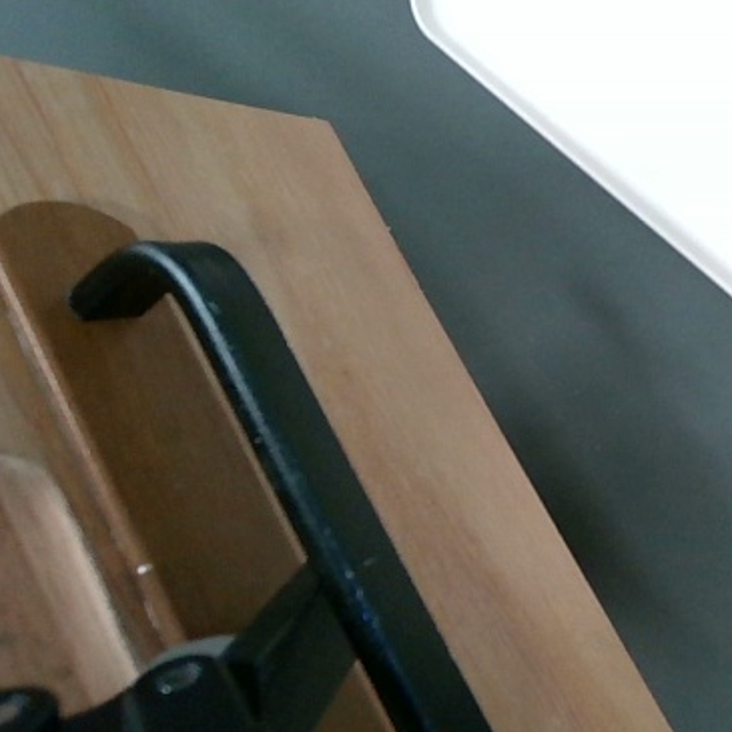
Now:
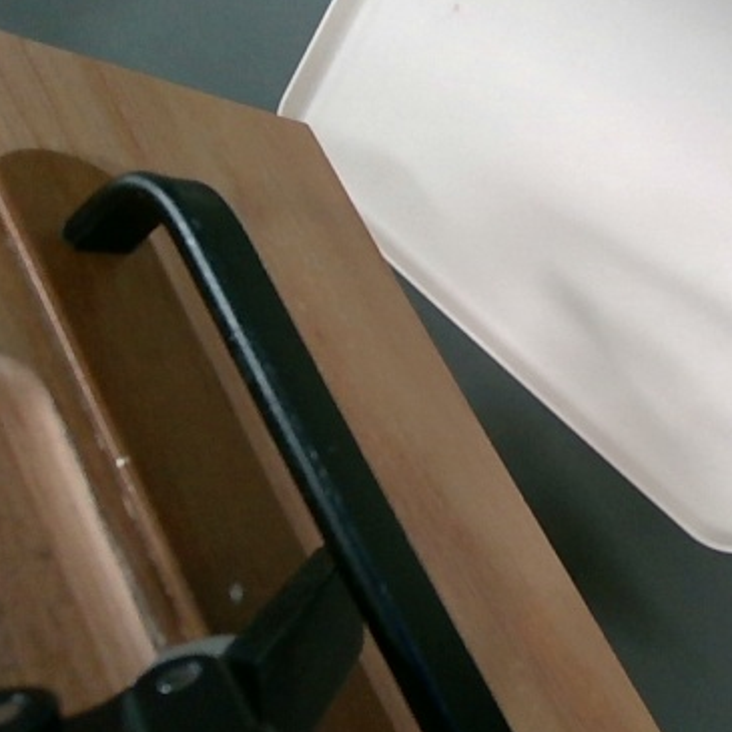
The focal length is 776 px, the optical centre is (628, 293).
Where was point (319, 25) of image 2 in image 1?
out of view
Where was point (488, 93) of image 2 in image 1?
out of view
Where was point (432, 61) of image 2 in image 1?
out of view
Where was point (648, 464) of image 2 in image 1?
out of view
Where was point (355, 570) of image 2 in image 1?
on the gripper
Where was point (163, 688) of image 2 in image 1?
on the gripper
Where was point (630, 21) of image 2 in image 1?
out of view
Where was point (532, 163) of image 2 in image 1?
[720, 26]
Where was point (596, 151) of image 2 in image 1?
out of view
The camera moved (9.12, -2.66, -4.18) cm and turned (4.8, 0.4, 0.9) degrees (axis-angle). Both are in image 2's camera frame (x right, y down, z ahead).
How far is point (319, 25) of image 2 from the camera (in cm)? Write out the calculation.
Same point in image 1: out of view, so can't triangulate
Depth ≈ 45.7 cm
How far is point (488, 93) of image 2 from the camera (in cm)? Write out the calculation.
Same point in image 1: out of view, so can't triangulate
Depth ≈ 42.6 cm
